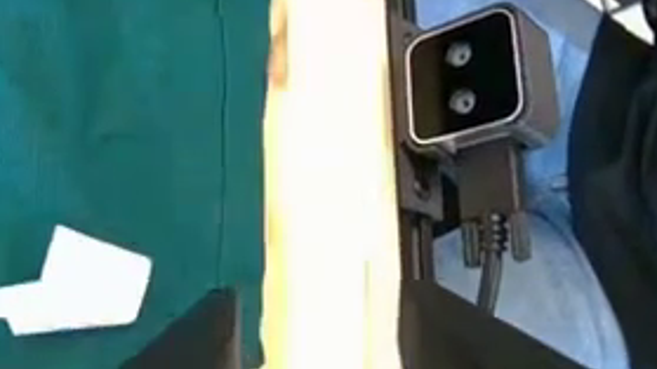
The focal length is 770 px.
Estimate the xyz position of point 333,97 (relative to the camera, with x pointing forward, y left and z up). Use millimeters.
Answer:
(273, -1, 31)

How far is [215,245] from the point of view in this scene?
0.713ft

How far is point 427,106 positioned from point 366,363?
92mm

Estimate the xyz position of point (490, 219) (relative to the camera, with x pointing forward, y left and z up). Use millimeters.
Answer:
(264, -54, -12)

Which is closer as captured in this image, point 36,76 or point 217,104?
point 36,76

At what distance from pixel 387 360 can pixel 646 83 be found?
1.270 feet

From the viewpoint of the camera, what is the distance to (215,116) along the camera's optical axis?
0.229 metres

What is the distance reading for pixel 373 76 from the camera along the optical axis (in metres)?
0.293

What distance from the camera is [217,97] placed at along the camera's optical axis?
0.232 metres

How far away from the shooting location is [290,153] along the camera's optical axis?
250mm

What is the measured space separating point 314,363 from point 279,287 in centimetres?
2.6

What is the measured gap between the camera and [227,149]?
0.229 metres

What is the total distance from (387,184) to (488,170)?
0.038m

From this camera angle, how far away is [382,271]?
0.889ft

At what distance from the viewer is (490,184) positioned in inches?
10.46

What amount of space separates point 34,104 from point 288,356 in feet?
0.341

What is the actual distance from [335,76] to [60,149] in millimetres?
118

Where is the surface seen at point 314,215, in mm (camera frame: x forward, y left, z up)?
(252, 5, -10)

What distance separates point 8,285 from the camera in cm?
16.9
